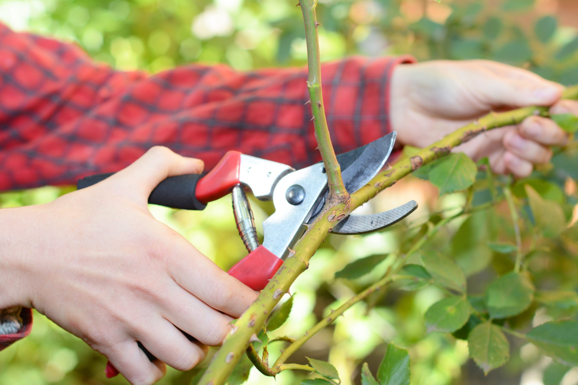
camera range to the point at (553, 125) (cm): 40.1
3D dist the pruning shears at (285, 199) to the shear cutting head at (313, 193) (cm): 1.7
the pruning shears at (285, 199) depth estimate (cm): 32.4
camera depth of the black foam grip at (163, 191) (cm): 32.7
